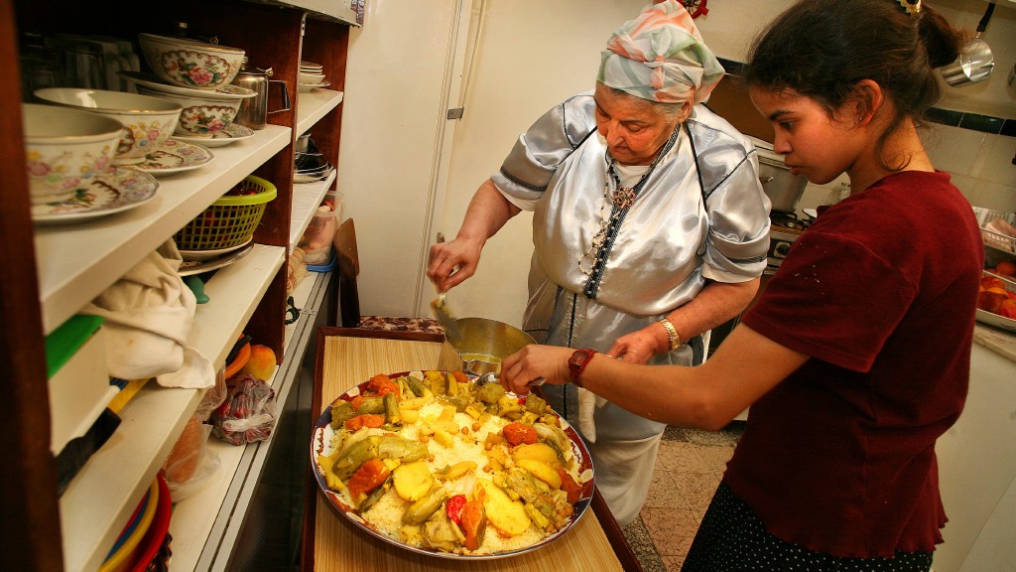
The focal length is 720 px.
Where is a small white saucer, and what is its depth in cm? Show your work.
Pixel: (99, 198)
Edges: (32, 218), (155, 179)
Size in the image = √((155 − 32)² + (218 − 179)²) = 129 px
Actual size ≈ 13.4 cm
Depth = focal length × actual size ÷ size in the image = 720 × 13.4 ÷ 129 = 74.8 cm
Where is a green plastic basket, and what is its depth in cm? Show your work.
Pixel: (227, 217)
Edges: (181, 249), (274, 186)
Size in the image = √((274 − 181)² + (249 − 186)²) = 112 px
Actual size ≈ 19.8 cm
Depth = focal length × actual size ÷ size in the image = 720 × 19.8 ÷ 112 = 127.3 cm
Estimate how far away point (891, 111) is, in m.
1.114
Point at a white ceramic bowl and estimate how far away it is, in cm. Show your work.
Pixel: (128, 113)
Edges: (37, 89), (172, 133)
Size in the image = √((172 − 37)² + (133 − 89)²) = 142 px
Actual size ≈ 18.1 cm
Depth = focal length × actual size ÷ size in the image = 720 × 18.1 ÷ 142 = 91.8 cm
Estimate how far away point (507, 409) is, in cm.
153.7
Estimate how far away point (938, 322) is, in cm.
106.1
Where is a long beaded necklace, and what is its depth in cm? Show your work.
Pixel: (619, 204)
Edges: (586, 293), (678, 124)
Size in the image = √((678 − 586)² + (293 − 124)²) = 192 px
Actual size ≈ 44.0 cm
Depth = focal length × actual size ÷ size in the image = 720 × 44.0 ÷ 192 = 165.0 cm
